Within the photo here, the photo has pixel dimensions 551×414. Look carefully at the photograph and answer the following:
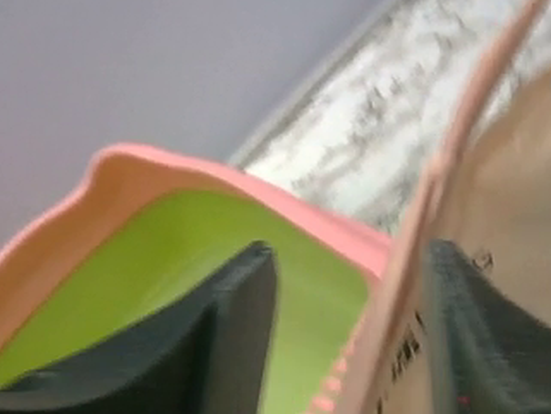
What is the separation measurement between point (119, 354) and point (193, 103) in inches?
25.83

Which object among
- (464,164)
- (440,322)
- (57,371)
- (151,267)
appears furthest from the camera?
(151,267)

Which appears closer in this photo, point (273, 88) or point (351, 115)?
point (351, 115)

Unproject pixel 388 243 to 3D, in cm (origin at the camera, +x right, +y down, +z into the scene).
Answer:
(7.5, 2.4, 44.3)

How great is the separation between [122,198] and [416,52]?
0.364 metres

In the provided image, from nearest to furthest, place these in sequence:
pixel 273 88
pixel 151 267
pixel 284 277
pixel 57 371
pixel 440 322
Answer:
pixel 57 371
pixel 440 322
pixel 284 277
pixel 151 267
pixel 273 88

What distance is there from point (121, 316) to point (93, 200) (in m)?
0.120

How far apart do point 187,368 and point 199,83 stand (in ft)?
2.177

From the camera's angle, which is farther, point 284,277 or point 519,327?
point 284,277

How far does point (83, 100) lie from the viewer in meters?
0.655

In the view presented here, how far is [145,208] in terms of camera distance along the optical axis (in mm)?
619

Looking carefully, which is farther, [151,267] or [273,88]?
[273,88]

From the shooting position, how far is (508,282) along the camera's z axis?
0.685 feet

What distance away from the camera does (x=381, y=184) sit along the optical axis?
2.034 ft

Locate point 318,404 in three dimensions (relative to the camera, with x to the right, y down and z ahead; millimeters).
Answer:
(25, 112, 389)

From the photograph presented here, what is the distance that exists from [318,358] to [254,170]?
0.885ft

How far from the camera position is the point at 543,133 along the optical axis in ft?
0.668

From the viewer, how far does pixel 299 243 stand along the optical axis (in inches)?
21.98

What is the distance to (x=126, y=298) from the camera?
2.074 ft

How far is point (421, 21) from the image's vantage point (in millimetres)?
787

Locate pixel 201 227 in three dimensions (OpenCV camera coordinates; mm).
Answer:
(-65, 18, 633)

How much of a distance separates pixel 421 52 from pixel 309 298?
335mm

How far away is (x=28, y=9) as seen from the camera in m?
0.602
